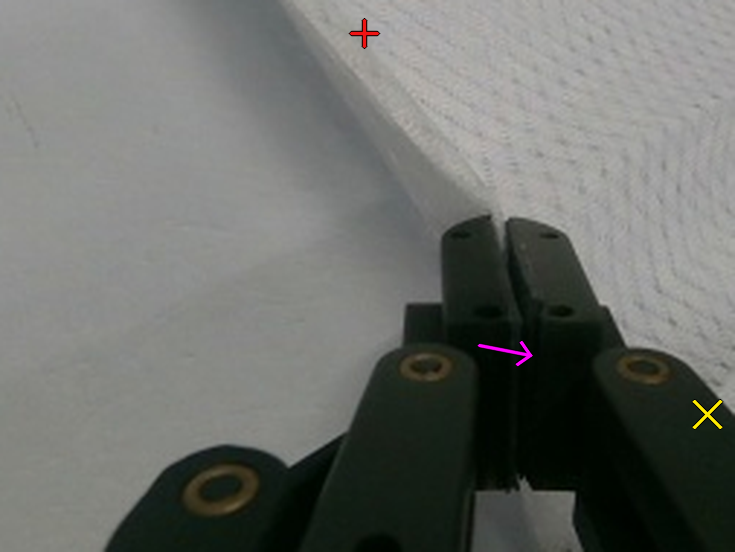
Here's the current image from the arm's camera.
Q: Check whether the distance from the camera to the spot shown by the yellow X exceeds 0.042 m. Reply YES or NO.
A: YES.
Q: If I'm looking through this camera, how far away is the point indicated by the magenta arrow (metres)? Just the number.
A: 0.082
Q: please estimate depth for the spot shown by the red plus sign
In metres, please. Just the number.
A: 0.141
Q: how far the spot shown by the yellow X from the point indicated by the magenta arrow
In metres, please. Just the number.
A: 0.024
